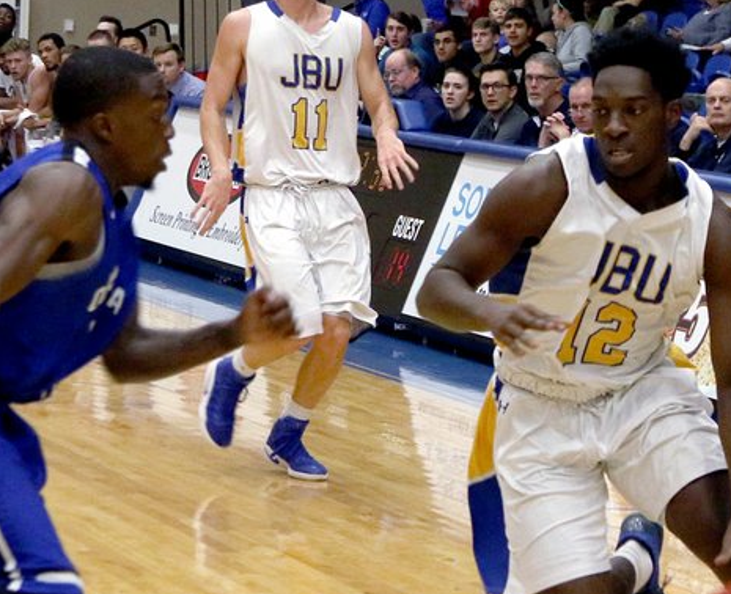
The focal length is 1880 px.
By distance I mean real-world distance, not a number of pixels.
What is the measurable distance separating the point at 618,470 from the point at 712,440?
9.8 inches

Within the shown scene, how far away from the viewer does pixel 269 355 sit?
7673mm

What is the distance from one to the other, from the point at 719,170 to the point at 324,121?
139 inches

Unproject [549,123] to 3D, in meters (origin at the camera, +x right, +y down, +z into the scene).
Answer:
(1.12, -1.06, 11.51)

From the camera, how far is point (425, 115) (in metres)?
13.6

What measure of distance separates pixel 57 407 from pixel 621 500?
2.75 metres

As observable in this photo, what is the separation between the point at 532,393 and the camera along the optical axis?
191 inches

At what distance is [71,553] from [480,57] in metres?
10.5

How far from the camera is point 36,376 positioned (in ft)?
13.0

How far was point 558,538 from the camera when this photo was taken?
4.64 metres

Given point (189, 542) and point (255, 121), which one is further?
point (255, 121)

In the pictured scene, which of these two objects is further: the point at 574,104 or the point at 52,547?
the point at 574,104

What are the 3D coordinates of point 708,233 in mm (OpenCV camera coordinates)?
(840, -156, 4632)

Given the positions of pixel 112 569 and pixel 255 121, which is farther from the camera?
pixel 255 121

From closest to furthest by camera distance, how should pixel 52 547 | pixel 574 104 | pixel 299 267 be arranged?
pixel 52 547, pixel 299 267, pixel 574 104

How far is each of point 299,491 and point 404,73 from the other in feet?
23.2

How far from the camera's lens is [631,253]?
4.64 meters

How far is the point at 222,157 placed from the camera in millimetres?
8012

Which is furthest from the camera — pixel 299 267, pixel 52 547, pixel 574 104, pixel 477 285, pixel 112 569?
pixel 574 104

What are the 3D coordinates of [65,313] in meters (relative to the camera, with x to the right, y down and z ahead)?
(-0.63, 0.03, 3.92)

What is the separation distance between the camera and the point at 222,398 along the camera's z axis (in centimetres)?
767

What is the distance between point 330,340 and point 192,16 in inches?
697

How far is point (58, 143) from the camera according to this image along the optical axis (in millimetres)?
4015
